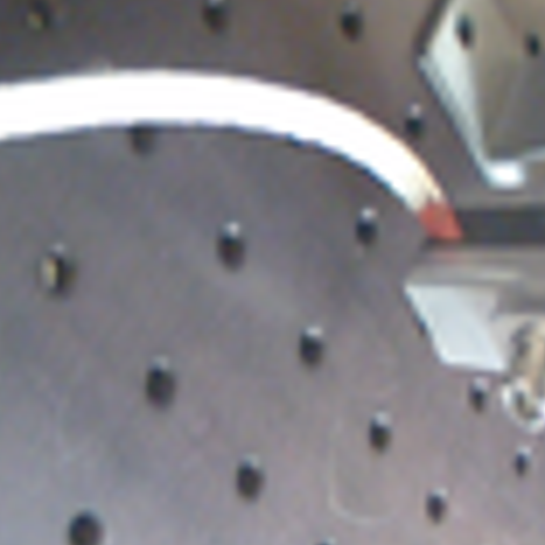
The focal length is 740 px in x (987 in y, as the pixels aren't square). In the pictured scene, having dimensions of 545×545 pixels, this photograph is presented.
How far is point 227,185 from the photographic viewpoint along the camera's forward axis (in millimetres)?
143

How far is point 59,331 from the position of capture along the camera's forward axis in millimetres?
123

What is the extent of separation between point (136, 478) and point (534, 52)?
0.149 meters

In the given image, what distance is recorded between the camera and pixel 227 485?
141 millimetres

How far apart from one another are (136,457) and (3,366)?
0.027 m

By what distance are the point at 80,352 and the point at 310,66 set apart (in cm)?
6.7

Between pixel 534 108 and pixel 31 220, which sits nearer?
pixel 31 220

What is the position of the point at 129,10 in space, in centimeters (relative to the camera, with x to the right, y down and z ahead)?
(-2.6, -3.6, 13.2)

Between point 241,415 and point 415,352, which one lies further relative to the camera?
point 415,352

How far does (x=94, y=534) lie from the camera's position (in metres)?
0.130

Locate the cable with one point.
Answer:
(199, 115)

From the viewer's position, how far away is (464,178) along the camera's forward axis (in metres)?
0.182

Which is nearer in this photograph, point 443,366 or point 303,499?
point 303,499

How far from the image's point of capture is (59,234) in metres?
0.124

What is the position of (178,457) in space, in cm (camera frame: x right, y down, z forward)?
(-1.8, 2.6, 13.6)

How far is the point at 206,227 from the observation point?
14.0cm

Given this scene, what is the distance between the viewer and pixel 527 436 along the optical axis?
0.641 ft

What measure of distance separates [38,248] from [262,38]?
0.184 ft
